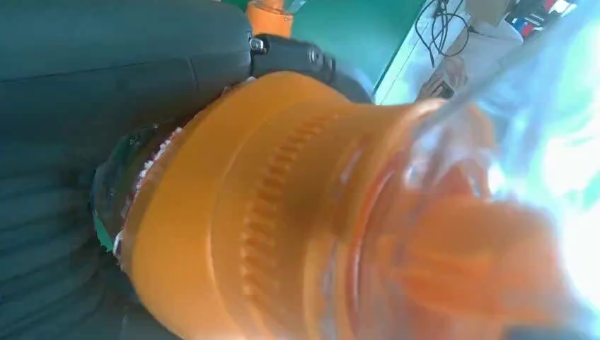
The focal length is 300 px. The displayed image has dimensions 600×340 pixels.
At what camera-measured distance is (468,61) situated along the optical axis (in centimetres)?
131.9

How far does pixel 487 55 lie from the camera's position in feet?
4.309

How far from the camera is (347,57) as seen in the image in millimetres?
614

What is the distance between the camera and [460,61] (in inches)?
51.60

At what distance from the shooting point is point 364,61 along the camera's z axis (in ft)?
2.238

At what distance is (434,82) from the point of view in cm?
127.9
